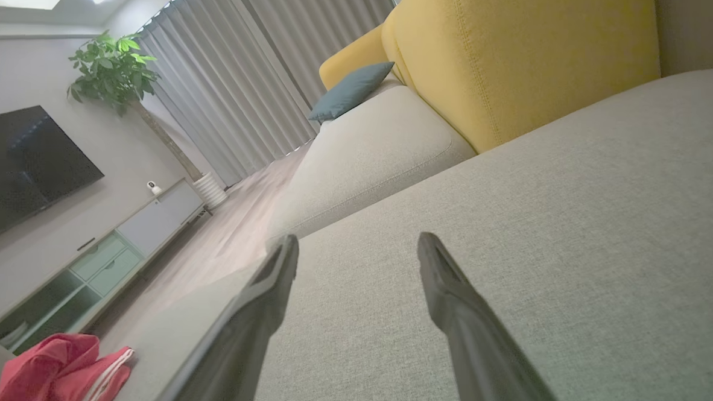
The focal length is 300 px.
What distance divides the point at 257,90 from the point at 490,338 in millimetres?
4076

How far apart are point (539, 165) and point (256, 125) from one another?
12.985 ft

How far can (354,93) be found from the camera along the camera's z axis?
1.678 m

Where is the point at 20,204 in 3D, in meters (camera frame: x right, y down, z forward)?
(-2.296, 0.022, 1.903)

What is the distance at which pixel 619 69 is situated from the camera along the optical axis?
0.480 metres

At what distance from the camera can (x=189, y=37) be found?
11.433 feet

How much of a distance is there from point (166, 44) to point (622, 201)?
4504 millimetres

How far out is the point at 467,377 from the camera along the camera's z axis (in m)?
0.065

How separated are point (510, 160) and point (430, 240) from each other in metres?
0.337

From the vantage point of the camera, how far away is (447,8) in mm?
497

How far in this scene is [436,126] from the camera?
754 millimetres

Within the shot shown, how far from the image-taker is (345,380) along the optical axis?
0.229 meters

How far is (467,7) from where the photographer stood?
1.547 ft

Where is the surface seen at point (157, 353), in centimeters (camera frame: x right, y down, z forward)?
(-31.2, 23.8, 43.9)

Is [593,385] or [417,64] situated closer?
[593,385]

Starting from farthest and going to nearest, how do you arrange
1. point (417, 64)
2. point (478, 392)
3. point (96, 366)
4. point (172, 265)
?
point (172, 265), point (417, 64), point (96, 366), point (478, 392)

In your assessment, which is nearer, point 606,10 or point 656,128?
point 656,128

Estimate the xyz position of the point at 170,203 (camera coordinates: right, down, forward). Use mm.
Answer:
(-1741, 28, 2742)

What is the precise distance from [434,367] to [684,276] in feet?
0.545

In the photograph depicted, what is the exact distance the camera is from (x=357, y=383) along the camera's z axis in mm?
222

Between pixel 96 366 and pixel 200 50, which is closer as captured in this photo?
pixel 96 366

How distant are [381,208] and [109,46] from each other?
12.333 ft

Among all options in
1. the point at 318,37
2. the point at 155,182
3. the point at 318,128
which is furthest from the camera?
the point at 318,128
